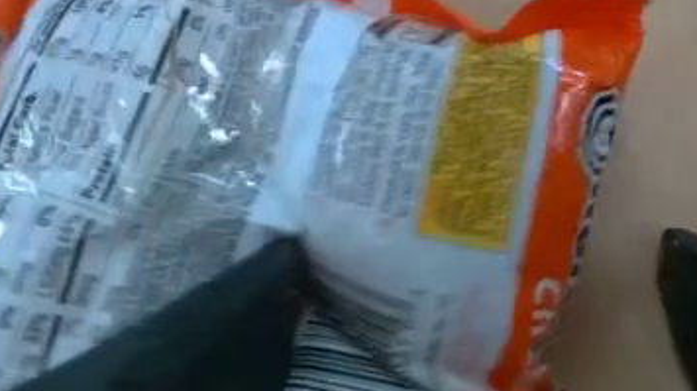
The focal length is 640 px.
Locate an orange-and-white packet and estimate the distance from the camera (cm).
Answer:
(283,183), 9.6 cm

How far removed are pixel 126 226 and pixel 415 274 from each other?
44mm

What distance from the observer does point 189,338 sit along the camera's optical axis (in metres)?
0.072

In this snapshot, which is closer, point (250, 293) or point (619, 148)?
point (250, 293)

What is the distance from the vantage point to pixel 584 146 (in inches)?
3.46

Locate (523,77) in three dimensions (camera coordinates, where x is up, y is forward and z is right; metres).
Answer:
(0.017, 0.089, 0.025)

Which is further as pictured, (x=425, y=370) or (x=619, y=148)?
(x=619, y=148)

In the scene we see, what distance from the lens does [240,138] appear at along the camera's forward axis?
3.88 inches

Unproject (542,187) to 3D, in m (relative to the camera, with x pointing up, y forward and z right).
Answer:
(0.001, 0.087, 0.027)

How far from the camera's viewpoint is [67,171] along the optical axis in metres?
0.103

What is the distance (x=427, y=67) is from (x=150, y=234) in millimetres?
48

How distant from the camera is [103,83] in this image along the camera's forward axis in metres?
0.104

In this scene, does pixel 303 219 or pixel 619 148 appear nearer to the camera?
pixel 303 219

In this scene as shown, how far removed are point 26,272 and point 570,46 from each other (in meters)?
0.091

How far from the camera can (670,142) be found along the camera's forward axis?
0.114 m

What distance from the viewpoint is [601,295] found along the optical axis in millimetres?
116

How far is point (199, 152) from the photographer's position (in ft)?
0.327
